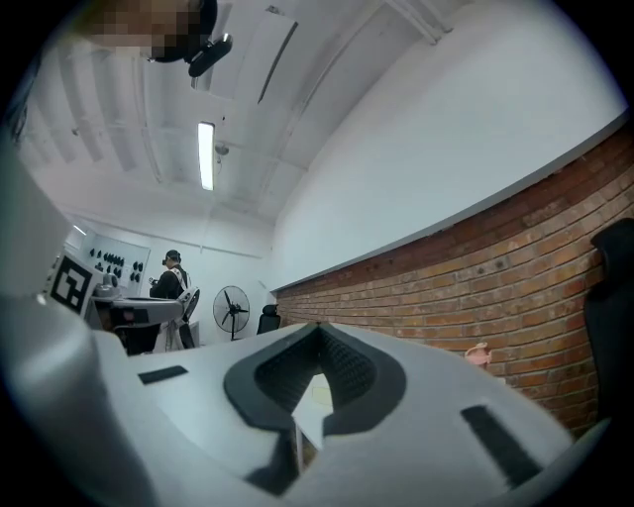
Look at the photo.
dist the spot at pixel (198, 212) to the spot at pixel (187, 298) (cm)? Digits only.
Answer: 212
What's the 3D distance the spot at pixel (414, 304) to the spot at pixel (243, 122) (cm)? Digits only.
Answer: 252
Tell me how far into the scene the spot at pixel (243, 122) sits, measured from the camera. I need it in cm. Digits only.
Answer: 142
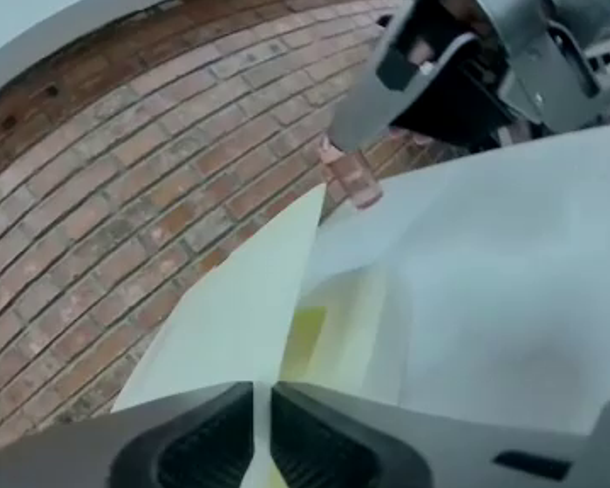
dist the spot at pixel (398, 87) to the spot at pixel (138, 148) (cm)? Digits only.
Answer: 51
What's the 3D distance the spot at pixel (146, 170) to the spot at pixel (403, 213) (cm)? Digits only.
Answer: 51
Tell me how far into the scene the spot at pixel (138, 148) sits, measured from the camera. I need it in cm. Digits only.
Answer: 44
